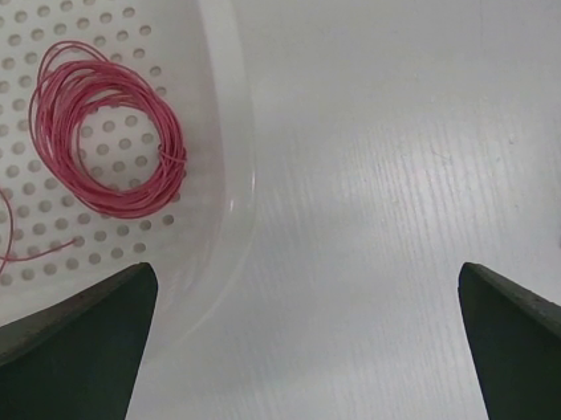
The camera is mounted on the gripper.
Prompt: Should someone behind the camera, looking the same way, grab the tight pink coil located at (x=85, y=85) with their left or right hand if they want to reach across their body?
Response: right

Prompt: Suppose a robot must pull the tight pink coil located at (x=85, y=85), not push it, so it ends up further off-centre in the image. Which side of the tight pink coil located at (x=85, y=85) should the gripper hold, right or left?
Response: left

